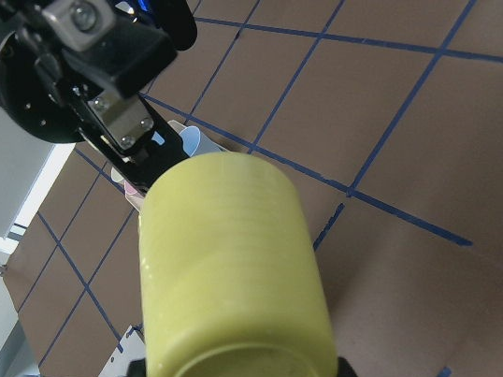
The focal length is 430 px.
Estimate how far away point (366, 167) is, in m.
0.650
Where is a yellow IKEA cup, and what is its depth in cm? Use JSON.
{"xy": [242, 355], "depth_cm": 12.3}
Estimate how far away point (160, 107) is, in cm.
110.6
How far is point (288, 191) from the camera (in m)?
0.171
